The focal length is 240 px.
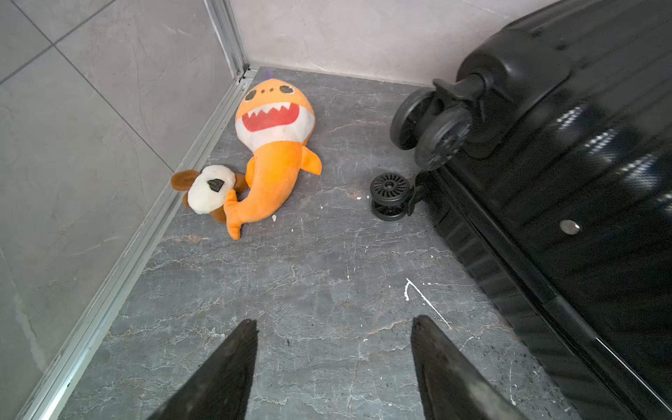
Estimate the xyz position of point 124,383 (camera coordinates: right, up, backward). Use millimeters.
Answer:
(-234, -188, -260)

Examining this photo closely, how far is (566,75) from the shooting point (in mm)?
151

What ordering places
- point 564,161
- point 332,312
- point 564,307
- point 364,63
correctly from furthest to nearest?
point 364,63 > point 332,312 > point 564,307 > point 564,161

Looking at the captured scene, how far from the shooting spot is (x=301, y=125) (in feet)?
1.11

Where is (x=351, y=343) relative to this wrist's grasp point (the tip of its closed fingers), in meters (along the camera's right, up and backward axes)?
(0.019, -0.101, -0.176)

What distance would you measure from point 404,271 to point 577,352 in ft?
0.53

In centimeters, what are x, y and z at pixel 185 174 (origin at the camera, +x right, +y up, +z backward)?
(-22.5, 4.1, -35.3)

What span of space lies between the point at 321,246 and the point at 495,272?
0.665 ft

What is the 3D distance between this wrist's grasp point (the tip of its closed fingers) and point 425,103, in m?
0.17

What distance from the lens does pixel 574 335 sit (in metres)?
0.18

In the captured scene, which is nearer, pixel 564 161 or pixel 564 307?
pixel 564 161

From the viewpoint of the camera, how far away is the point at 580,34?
6.56 inches

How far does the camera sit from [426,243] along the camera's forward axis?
0.33 metres

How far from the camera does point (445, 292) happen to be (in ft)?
0.97

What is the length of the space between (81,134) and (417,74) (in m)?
0.55

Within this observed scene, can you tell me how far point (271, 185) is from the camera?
31.5cm

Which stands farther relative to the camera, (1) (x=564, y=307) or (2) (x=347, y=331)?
(2) (x=347, y=331)

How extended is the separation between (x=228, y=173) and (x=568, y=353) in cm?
42.1

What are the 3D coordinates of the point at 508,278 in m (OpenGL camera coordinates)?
(0.166, -0.068, -0.226)

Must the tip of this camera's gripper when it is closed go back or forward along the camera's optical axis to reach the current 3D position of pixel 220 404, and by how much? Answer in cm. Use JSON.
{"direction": "back", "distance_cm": 3.1}

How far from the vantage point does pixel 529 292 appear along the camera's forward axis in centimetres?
20.9

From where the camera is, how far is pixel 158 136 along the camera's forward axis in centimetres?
40.1

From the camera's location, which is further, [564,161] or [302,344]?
[302,344]

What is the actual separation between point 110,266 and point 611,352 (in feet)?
1.85

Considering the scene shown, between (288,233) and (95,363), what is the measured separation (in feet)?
0.84

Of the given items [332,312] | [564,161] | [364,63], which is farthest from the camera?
[364,63]

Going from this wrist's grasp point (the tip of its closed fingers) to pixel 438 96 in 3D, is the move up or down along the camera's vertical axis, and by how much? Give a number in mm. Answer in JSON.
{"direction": "up", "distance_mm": 128}
